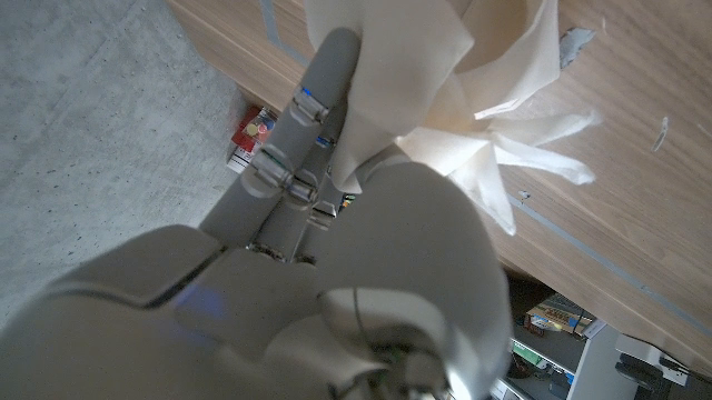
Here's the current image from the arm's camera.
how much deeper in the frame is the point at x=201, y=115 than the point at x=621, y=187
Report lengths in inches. 16.8
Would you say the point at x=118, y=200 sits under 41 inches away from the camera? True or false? true
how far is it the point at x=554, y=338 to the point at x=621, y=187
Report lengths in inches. 101.9
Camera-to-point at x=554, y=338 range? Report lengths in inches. 83.1
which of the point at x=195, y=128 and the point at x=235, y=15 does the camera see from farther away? point at x=195, y=128
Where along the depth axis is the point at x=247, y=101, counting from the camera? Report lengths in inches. 34.4
